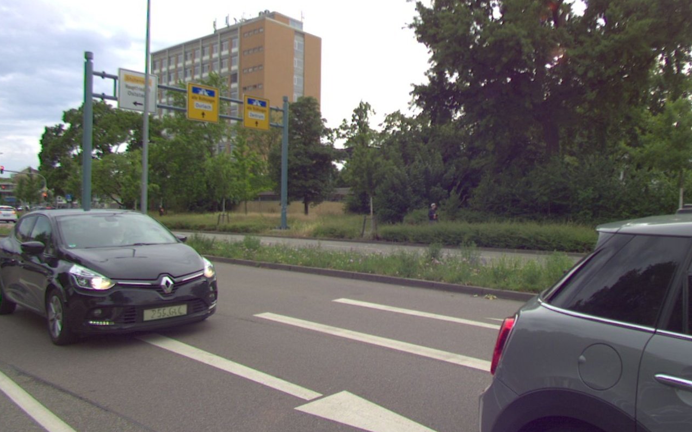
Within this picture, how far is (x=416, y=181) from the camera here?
40.6 m

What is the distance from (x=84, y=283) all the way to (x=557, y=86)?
86.5ft

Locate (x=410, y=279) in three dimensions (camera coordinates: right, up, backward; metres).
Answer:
(1.18, -1.11, -9.77)

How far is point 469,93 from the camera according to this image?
30.6 meters

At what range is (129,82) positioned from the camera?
2527cm

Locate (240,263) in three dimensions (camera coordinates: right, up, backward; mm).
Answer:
(-2540, -1118, -13605)

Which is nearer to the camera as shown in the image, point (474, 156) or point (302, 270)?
point (302, 270)

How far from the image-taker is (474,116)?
2754 centimetres

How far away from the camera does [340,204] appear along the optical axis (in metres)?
56.5

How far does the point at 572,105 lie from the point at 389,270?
2060cm

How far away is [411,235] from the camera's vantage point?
23.5m

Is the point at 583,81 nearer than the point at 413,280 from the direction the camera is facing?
No

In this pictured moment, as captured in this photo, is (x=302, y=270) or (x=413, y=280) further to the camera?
(x=302, y=270)

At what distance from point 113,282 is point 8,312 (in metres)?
3.21

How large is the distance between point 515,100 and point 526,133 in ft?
22.8

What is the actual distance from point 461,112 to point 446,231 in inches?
361

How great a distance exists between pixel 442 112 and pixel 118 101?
54.6 ft

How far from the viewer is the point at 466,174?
136 feet

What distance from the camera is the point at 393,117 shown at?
4388 centimetres

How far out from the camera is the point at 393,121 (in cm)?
4421

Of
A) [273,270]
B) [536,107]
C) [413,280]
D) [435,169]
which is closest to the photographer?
[413,280]

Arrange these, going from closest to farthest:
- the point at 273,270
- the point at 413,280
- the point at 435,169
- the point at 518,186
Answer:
the point at 413,280 → the point at 273,270 → the point at 518,186 → the point at 435,169

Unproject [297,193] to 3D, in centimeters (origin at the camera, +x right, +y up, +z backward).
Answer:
(-408, 188, -4789)
